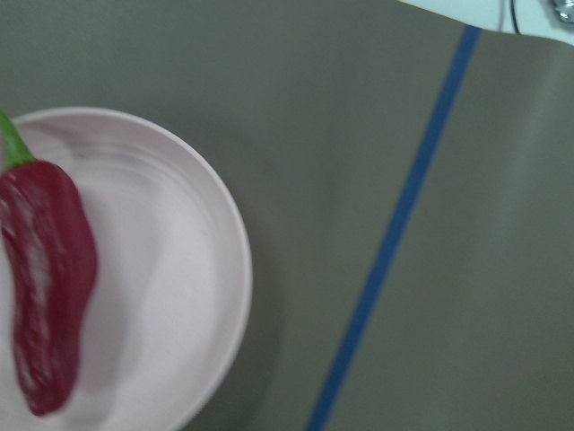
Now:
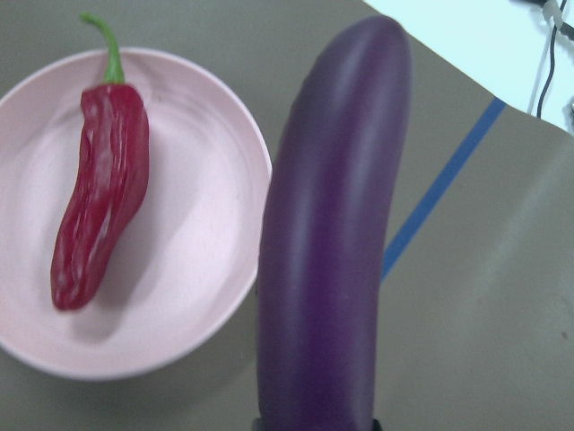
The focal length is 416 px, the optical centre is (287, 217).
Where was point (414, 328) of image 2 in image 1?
[442, 314]
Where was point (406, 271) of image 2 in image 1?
[415, 255]
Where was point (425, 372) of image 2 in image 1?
[466, 357]
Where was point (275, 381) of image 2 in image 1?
out of view
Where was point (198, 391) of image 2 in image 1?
out of view
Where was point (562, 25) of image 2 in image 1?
out of view
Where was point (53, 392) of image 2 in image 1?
out of view
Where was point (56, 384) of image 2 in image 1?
out of view
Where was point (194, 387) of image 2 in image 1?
out of view
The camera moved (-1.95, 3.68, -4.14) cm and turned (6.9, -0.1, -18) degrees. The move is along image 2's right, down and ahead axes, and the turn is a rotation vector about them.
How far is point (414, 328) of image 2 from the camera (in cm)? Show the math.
Same point in image 1: (442, 314)
Lens distortion: small
Corrected for the turn = (442, 314) rotated by (-6.9, 0.1, 18) degrees = (402, 414)
Parallax in y = 414 - 328 = 86 px
Pixels from centre = 414 - 217 = 197 px
Depth = (focal length * move down - pixels from centre * move ahead) / parallax = (416 * 3.68 - 197 * (-4.14)) / 86 = (1530.88 - (-815.58)) / 86 = 2346.46 / 86 = 27.3 cm
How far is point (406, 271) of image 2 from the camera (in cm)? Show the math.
Same point in image 1: (415, 255)
Lens distortion: small
Corrected for the turn = (415, 255) rotated by (-6.9, 0.1, 18) degrees = (392, 345)
Parallax in y = 345 - 271 = 74 px
Pixels from centre = 345 - 217 = 128 px
Depth = (focal length * move down - pixels from centre * move ahead) / parallax = (416 * 3.68 - 128 * (-4.14)) / 74 = (1530.88 - (-529.92)) / 74 = 2060.8 / 74 = 27.8 cm
